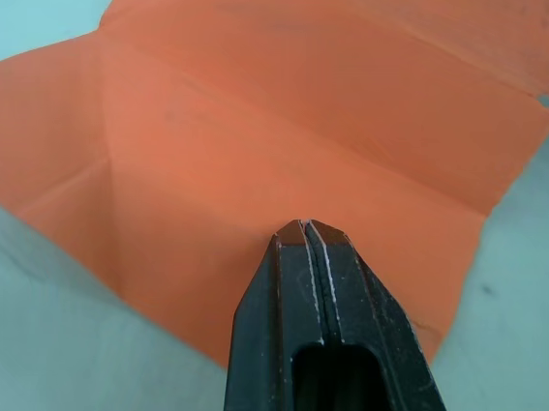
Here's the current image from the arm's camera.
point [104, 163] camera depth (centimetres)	11
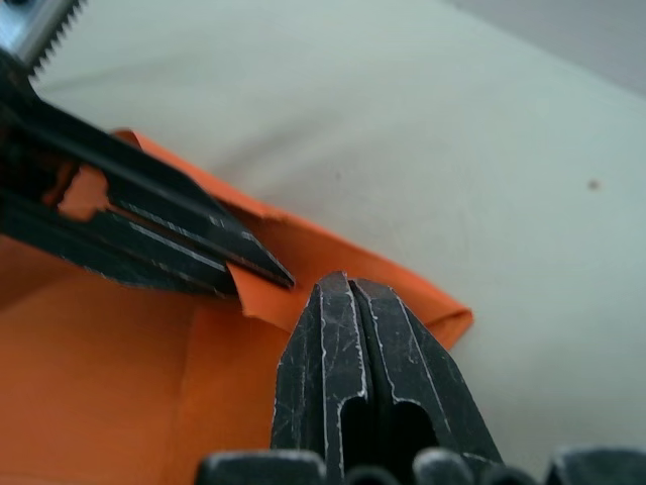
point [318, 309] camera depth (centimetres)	7
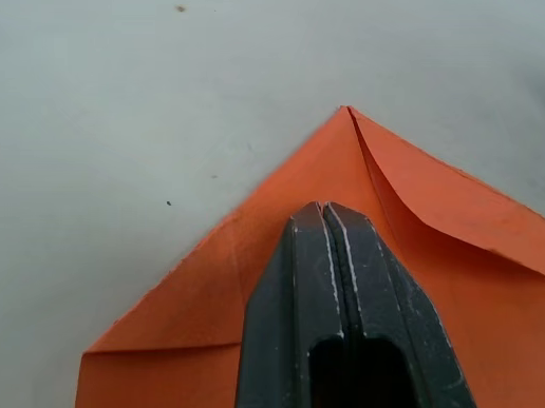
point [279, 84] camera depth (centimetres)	13
